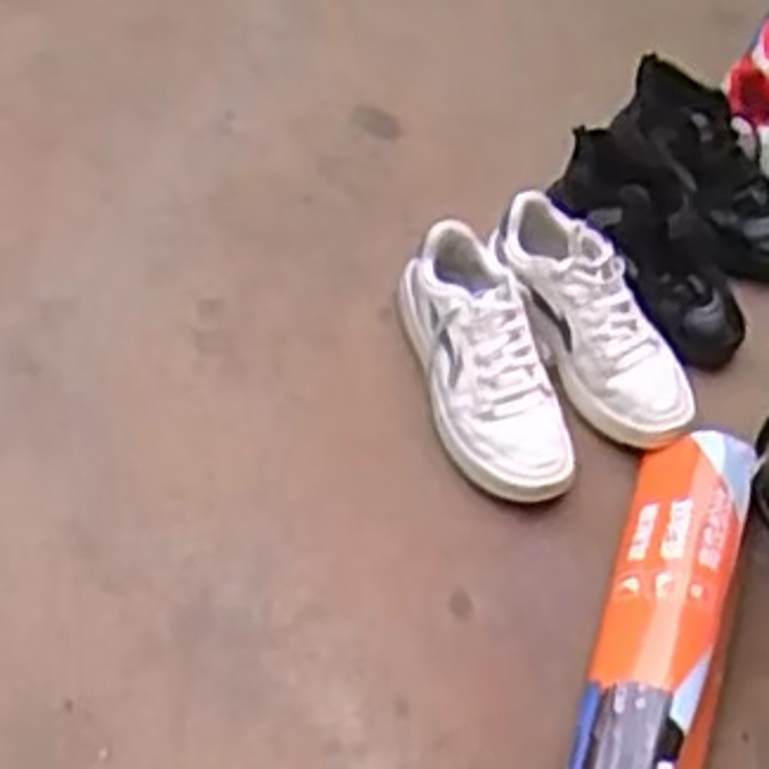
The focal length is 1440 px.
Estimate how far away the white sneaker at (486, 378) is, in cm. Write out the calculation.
Edge pixels: (435, 223), (531, 503)
Actual size across the view ≈ 27.8 cm
Size in the image = √((531 - 435)² + (503 - 223)²) = 296 px
Distance = focal length × actual size / size in the image = 1440 × 27.8 / 296 = 135.2 cm
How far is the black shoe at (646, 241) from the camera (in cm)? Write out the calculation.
Edge pixels: (572, 132), (742, 343)
Actual size across the view ≈ 26.7 cm
Size in the image = √((742 - 572)² + (343 - 132)²) = 271 px
Distance = focal length × actual size / size in the image = 1440 × 26.7 / 271 = 141.9 cm
